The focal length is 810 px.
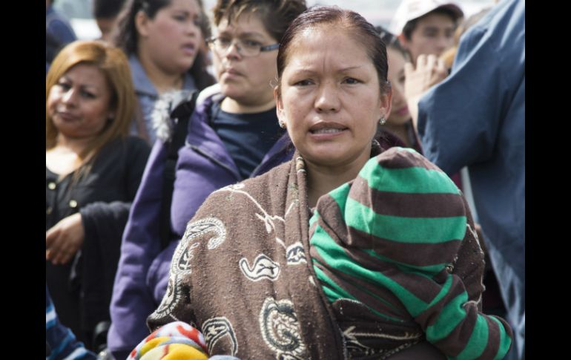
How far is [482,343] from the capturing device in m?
1.92

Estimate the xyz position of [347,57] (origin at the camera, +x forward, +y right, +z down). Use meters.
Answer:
(2.29, 0.17, -0.34)

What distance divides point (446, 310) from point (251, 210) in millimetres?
647

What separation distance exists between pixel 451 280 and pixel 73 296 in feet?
8.11

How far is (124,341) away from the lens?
3.27 meters

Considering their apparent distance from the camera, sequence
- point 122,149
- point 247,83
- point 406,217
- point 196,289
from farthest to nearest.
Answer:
point 122,149 > point 247,83 > point 196,289 > point 406,217

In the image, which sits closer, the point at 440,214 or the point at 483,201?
the point at 440,214

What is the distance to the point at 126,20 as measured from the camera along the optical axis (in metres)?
5.23

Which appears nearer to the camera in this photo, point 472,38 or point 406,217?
point 406,217

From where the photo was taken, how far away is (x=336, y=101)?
2.26 metres

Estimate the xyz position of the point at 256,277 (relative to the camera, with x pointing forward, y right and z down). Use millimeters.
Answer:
(2111, -74, 252)

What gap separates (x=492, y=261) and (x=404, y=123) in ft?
3.02

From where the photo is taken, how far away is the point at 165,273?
3184 millimetres

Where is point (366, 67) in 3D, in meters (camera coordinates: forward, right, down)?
(2.32, 0.23, -0.32)

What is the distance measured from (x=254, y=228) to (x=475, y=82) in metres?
1.69

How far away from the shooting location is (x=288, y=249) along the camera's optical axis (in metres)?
2.08

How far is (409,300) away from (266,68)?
1.68 metres

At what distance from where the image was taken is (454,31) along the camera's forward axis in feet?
18.0

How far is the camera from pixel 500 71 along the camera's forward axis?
3.53 m

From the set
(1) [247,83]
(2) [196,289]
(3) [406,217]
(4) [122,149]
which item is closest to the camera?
(3) [406,217]

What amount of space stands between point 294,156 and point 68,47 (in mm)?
2540

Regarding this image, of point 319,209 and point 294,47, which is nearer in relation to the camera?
point 319,209

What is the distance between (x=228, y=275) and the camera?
215 cm
